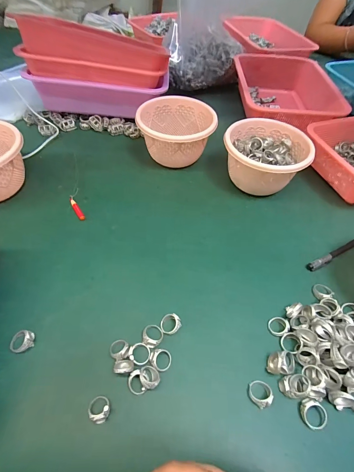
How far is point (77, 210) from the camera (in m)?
0.434
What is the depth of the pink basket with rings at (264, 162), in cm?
47.8
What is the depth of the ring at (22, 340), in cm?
29.9
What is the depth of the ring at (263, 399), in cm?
27.9
